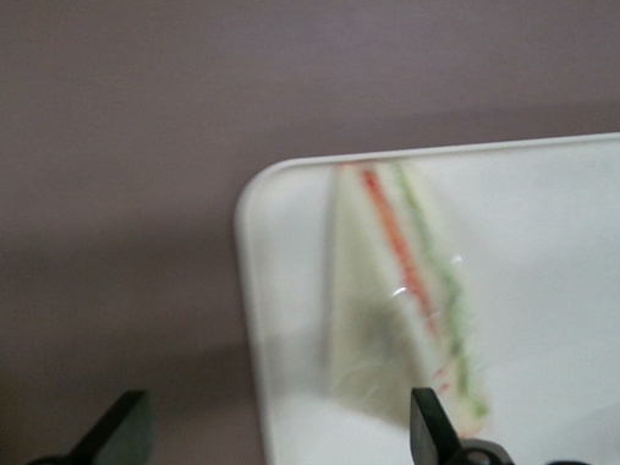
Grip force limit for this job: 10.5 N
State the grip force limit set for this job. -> 10.5 N
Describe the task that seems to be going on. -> The gripper seems to be picking up a wrapped sandwich from a white tray, or placing it there.
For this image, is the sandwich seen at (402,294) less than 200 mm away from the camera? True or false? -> false
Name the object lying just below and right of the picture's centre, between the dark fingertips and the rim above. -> It is a wedge-shaped sandwich in a clear wrapper.
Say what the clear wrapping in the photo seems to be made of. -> Thin clear plastic
